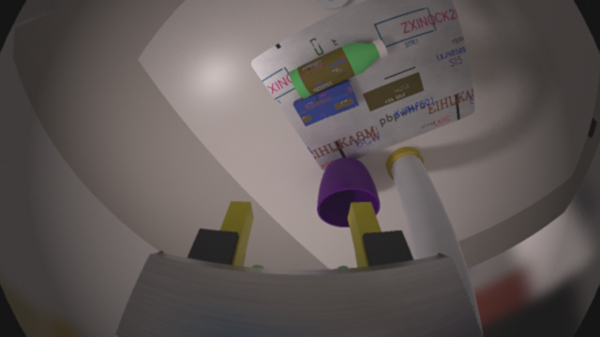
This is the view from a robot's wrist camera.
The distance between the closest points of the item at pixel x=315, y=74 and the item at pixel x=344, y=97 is 0.5 centimetres.
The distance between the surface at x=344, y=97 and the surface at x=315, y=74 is 7.4 centimetres.
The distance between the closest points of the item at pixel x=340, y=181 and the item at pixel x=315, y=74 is 15.5 centimetres.
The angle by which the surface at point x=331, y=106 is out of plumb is 90 degrees.
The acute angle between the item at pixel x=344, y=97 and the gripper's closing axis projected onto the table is 28 degrees.
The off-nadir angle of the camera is 41 degrees.
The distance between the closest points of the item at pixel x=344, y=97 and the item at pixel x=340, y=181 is 10.3 centimetres.
